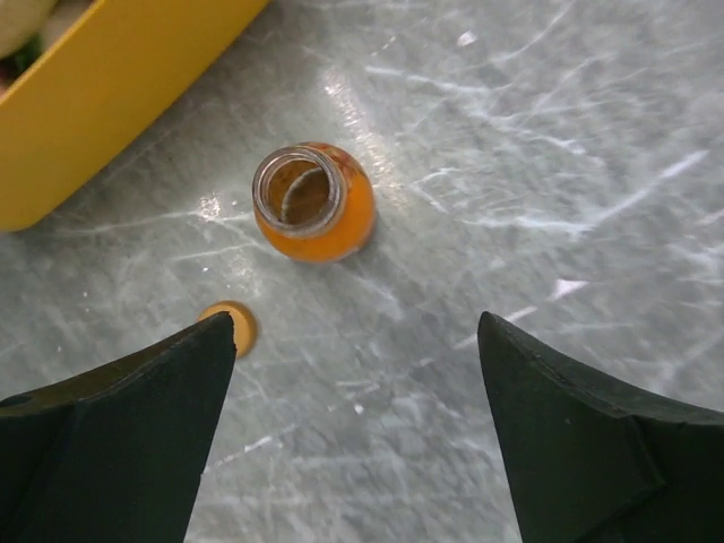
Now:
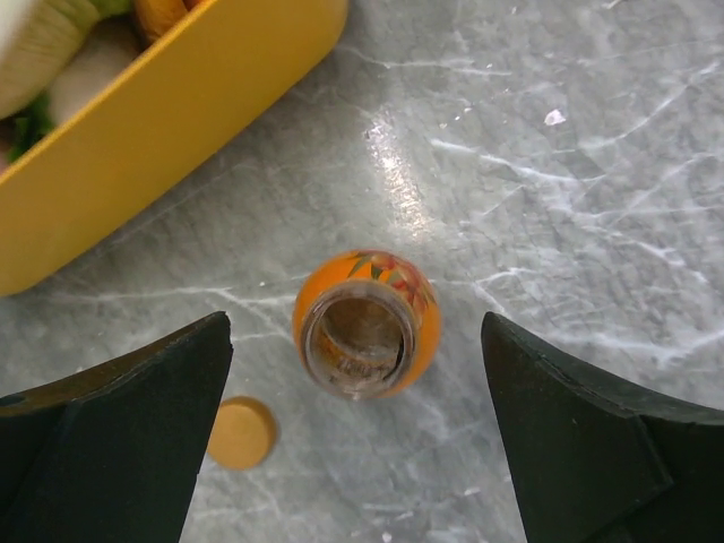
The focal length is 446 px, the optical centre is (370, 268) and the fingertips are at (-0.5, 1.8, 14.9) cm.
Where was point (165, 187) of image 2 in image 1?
[143, 125]
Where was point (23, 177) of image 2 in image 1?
[19, 100]
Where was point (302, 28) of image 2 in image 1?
out of view
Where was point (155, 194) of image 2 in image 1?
[135, 131]
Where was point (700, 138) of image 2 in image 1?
[589, 45]
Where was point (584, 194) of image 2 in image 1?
[496, 100]
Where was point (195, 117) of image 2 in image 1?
[162, 50]
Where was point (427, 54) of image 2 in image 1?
out of view
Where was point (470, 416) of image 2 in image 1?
[418, 297]
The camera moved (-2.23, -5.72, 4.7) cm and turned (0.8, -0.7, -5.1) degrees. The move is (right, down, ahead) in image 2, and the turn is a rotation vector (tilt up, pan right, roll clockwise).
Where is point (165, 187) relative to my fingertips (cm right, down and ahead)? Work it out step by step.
In image 1: (143, 125)
Lens distortion: small
Without the rotation = (143, 125) rotated by (-0.8, 0.7, 5.1) degrees = (164, 114)
Shift in y = 114 - 187 = -73 px
Pixels from centre = 114 - 268 = -154 px
Depth = (focal length * move down - pixels from centre * move ahead) / shift = (446 * (-5.72) - (-154) * 4.7) / (-73) = (-2551.12 - (-723.8)) / (-73) = -1827.32 / (-73) = 25.0 cm
Right of the camera = (x - centre x) * depth / focal length = (165 - 370) * 25.0 / 446 = -11.5 cm
Down from the camera = (y - centre y) * depth / focal length = (187 - 268) * 25.0 / 446 = -4.5 cm
Offset = (right, down, depth) - fingertips = (-11.5, -4.5, 25.0) - (-0.5, 1.8, 14.9) = (-11.0, -6.3, 10.1) cm
Between the fingers? no
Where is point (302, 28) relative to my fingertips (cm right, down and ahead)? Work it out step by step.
In image 1: out of view, so can't triangulate
Depth by eye ≈ 19.4 cm
Right of the camera = (x - centre x) * depth / focal length = (302 - 370) * 19.4 / 446 = -3.0 cm
Down from the camera = (y - centre y) * depth / focal length = (28 - 268) * 19.4 / 446 = -10.4 cm
Offset = (right, down, depth) - fingertips = (-3.0, -10.4, 19.4) - (-0.5, 1.8, 14.9) = (-2.5, -12.2, 4.5) cm
Between the fingers? no
